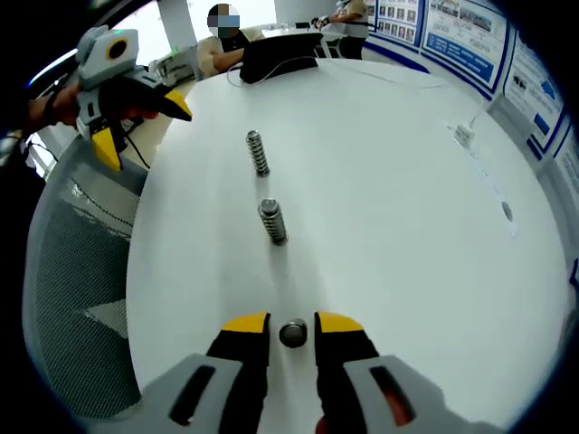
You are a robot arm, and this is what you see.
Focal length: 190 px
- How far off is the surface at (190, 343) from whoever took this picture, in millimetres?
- roughly 132 mm
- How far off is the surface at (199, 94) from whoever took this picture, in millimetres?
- roughly 388 mm
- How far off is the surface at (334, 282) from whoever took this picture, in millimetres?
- roughly 155 mm
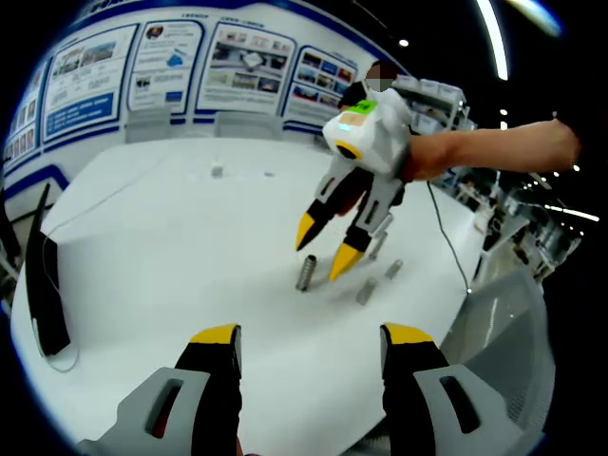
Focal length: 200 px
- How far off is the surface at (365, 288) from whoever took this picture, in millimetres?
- roughly 274 mm
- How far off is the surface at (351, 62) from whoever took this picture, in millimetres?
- roughly 1987 mm
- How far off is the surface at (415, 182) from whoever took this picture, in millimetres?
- roughly 1284 mm
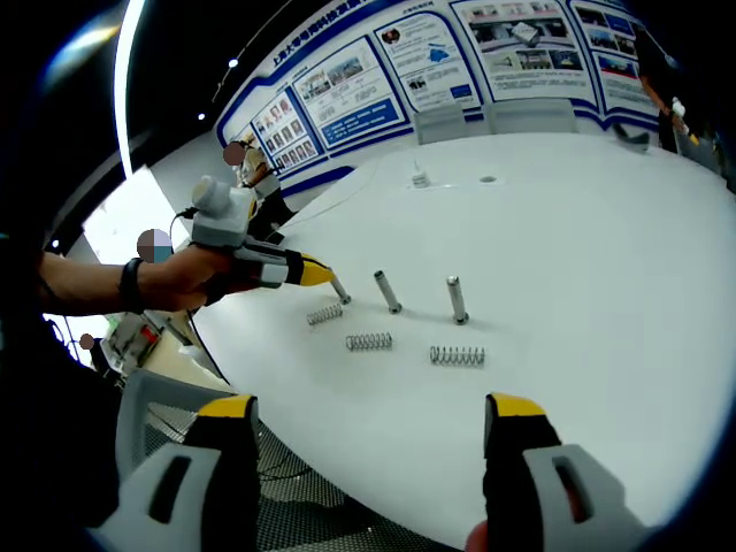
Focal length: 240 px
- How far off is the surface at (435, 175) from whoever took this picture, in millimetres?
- roughly 610 mm
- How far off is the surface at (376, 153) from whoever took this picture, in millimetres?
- roughly 2385 mm
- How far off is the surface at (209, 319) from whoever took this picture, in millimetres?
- roughly 523 mm
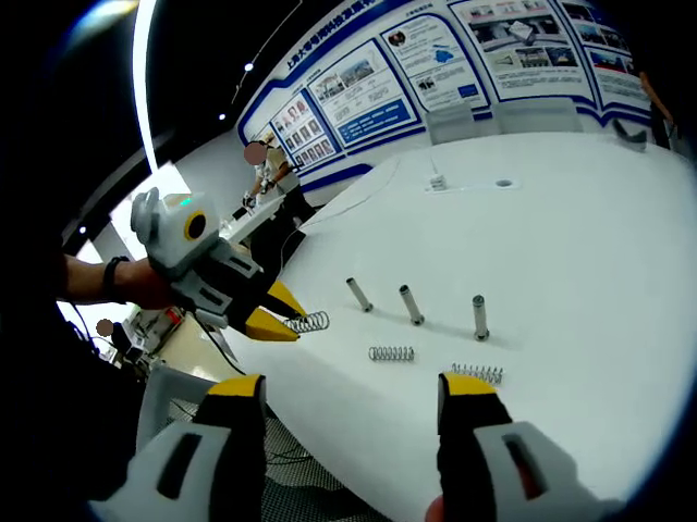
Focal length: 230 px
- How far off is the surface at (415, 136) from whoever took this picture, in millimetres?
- roughly 2050 mm
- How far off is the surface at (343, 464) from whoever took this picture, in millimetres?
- roughly 163 mm
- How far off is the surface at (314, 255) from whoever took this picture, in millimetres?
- roughly 579 mm
